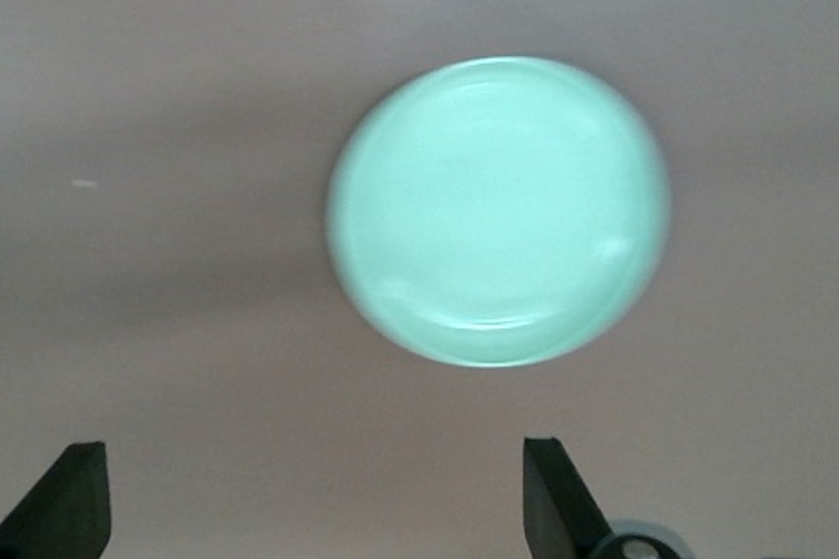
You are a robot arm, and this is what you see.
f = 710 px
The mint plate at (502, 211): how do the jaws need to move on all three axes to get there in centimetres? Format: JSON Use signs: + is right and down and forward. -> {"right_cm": 10.4, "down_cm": -1.7, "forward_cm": 29.2}
